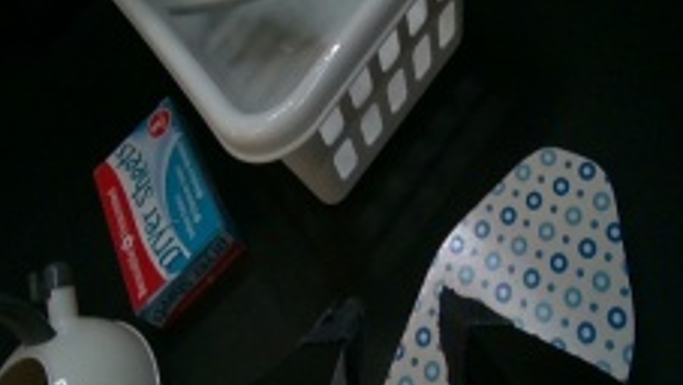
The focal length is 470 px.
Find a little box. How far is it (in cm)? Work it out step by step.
Position in the image: (163, 203)
Edges: (123, 144), (197, 295)
Apparent span = √((197 - 123)² + (295 - 144)²) = 168 px
Real span ≈ 13.0 cm
Depth = focal length · real span / apparent span = 470 · 13.0 / 168 = 36.4 cm
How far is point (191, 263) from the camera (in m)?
0.344
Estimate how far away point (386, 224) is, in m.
0.341
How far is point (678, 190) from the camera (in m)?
0.289
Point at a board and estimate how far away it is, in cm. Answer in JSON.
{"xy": [531, 260], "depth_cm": 25.9}
